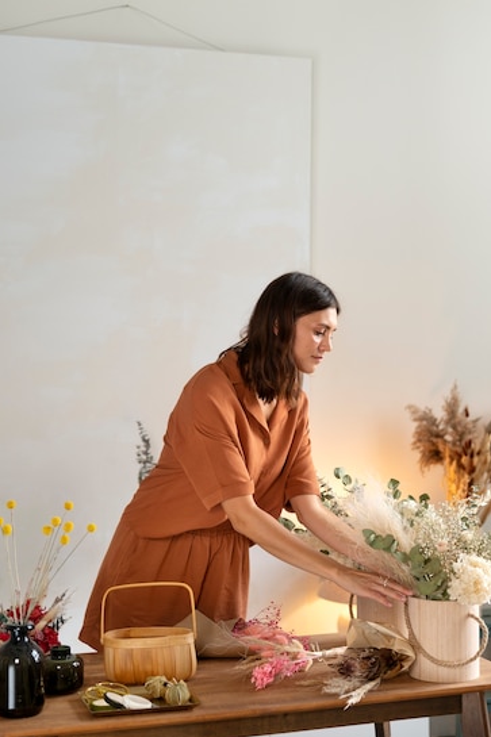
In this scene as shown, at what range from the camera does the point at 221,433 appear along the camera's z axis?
262 centimetres

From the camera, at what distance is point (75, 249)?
392cm

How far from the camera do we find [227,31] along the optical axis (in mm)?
4106

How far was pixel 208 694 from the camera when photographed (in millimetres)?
2264

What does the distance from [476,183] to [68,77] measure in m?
1.67

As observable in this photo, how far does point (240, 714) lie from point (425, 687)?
426 millimetres

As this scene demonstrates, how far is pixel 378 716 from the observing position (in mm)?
2319

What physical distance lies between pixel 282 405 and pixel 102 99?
1.62m

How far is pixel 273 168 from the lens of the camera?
4.13m

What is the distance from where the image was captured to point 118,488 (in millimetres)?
3958

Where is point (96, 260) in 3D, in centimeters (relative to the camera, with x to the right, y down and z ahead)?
(-53, -38, 394)

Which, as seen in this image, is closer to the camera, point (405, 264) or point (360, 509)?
point (360, 509)

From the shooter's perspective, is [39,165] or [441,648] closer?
[441,648]

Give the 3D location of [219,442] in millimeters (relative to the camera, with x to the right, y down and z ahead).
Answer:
(-60, 174, 2610)

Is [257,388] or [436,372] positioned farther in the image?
[436,372]

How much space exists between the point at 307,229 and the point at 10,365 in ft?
3.97

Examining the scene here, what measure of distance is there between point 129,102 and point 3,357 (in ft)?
3.31

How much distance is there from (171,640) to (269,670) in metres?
0.21

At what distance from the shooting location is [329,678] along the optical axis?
238cm

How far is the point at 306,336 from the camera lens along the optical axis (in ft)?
9.01

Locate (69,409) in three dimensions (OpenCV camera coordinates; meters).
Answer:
(-0.61, 0.14, 3.90)
